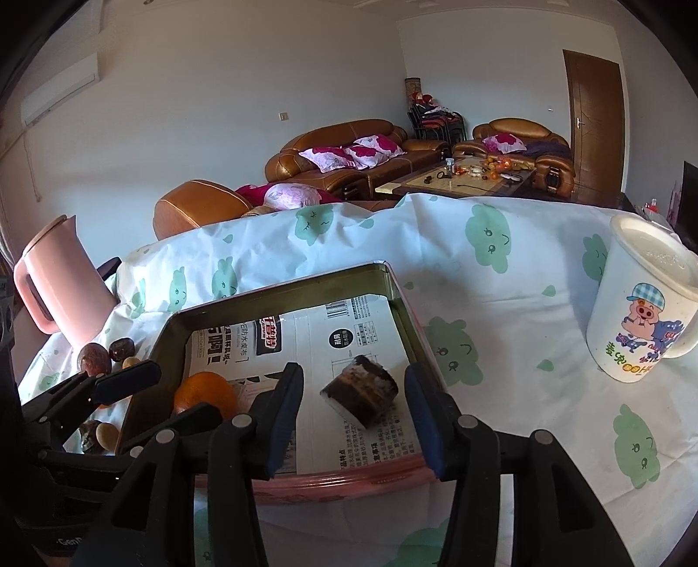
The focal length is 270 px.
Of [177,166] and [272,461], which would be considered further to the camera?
[177,166]

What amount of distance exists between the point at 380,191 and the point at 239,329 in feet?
5.096

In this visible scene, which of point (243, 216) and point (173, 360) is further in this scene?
point (243, 216)

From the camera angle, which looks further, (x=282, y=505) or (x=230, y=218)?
(x=230, y=218)

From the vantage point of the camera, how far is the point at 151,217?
1756 millimetres

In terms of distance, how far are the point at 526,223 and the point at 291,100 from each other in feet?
9.957

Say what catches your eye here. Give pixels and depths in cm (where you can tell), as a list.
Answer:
- dark layered block [360,391]: 14.0 cm
- pink jug [57,284]
- cartoon-pig mug [641,305]

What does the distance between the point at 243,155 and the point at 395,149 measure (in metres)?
1.654

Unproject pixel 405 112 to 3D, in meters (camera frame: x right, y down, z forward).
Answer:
(0.849, -2.997, 3.438)

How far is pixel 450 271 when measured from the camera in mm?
223

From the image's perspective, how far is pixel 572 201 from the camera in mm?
2069

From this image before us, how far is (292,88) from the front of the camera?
2189 mm

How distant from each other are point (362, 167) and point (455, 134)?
6.676 ft

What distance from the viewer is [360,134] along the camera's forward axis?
2701mm

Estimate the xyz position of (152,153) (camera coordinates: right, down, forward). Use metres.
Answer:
(-1.692, -1.242, 1.531)

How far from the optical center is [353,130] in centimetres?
266.8

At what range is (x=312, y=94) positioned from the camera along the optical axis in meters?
2.372

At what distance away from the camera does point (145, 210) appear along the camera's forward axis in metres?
1.691
